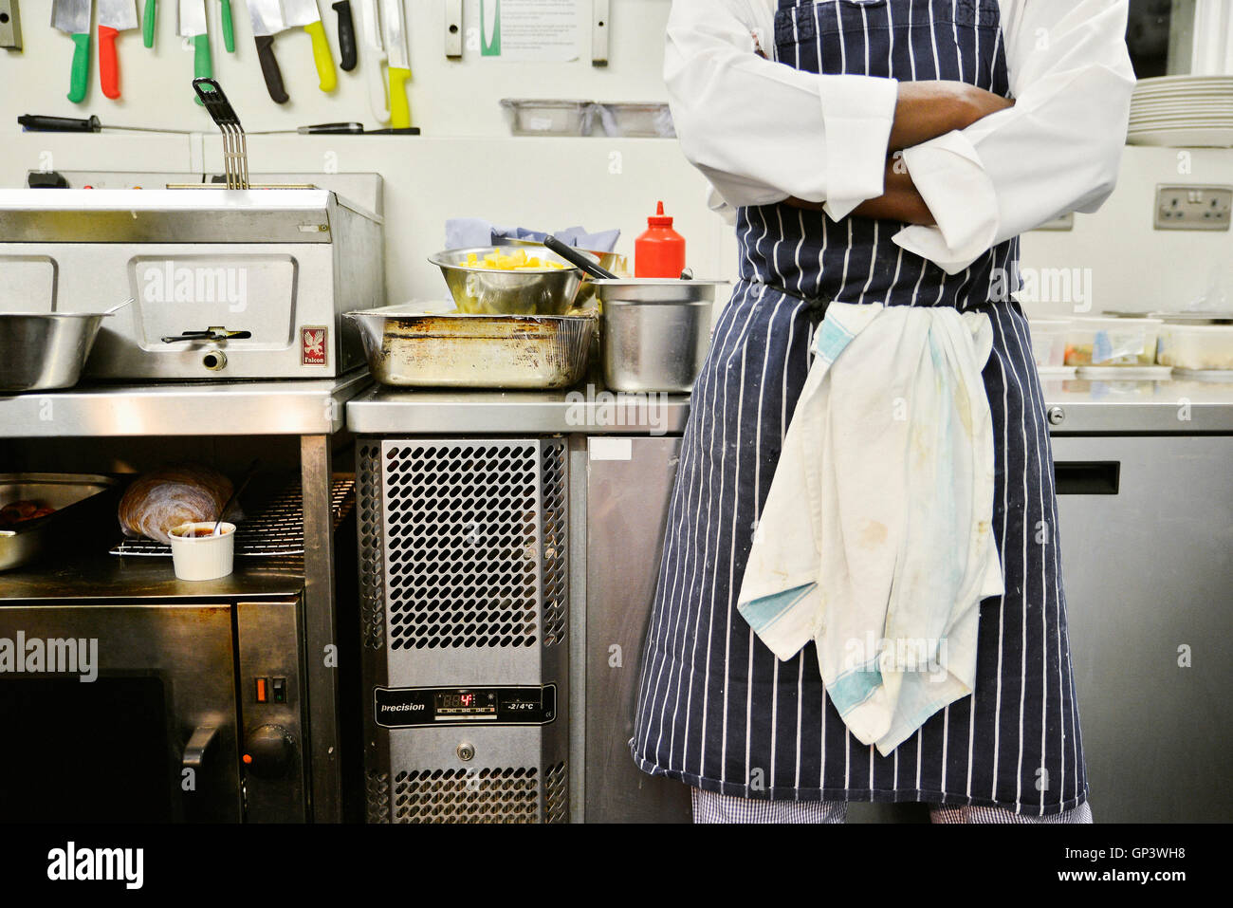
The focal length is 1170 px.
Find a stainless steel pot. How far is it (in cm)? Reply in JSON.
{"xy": [654, 332], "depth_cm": 167.5}
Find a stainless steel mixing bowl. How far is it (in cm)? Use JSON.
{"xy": [508, 286], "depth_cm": 173.6}
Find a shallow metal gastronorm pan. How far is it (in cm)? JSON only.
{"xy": [475, 348], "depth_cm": 168.9}
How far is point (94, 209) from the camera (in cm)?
164.9
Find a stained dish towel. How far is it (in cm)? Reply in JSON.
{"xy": [882, 517], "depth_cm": 134.7}
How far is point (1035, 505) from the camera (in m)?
1.41
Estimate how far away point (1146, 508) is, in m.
1.75
